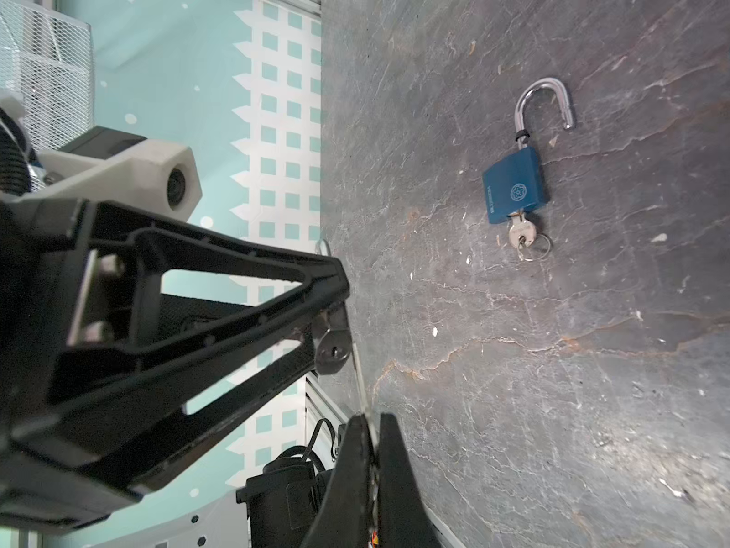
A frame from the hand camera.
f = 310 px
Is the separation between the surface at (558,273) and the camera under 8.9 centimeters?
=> no
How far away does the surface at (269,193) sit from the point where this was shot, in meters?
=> about 0.625 meters
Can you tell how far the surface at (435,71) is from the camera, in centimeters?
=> about 27.5 centimeters
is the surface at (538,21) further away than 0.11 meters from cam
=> yes
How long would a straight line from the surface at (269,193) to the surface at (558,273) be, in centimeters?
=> about 56.5 centimeters
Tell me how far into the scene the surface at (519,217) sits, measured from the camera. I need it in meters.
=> about 0.193 meters
